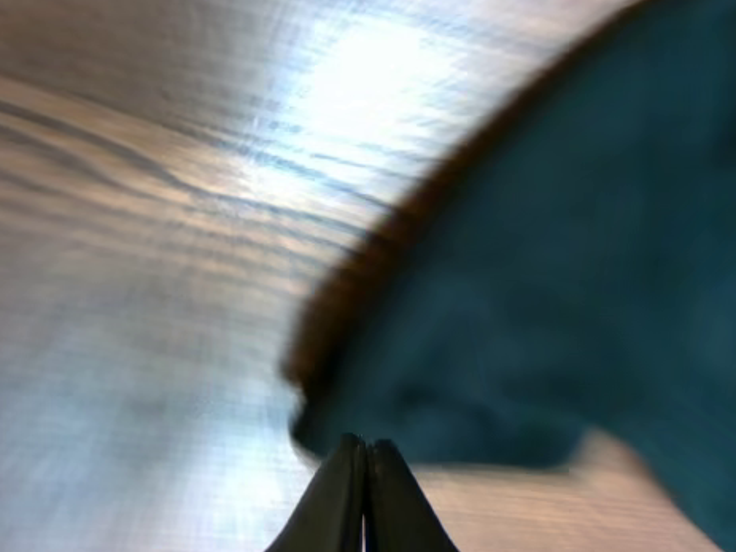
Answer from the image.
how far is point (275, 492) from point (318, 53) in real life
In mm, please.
Somewhere around 131mm.
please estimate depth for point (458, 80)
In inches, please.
5.5in from the camera.
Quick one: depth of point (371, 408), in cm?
I'd estimate 16.3cm.
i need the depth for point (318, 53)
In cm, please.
Approximately 12.7cm.
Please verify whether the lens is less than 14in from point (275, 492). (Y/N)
Y
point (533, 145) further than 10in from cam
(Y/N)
N
